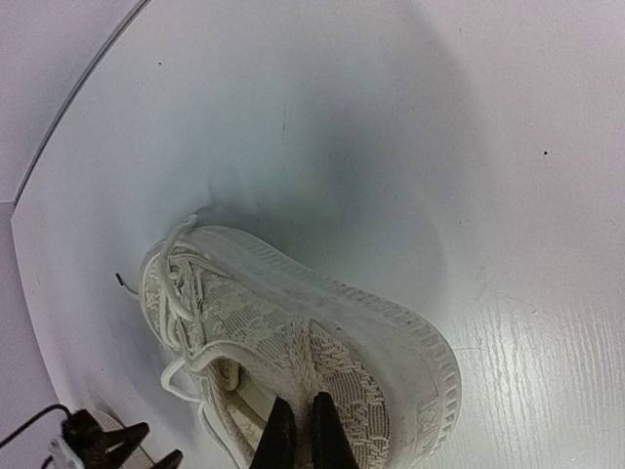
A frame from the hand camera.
> Which is at less depth: point 321,443 or point 28,219?
Point 321,443
> distance camera point 133,132
11.9 in
> What's the straight distance from point 428,429 over to point 321,443?
2.5 in
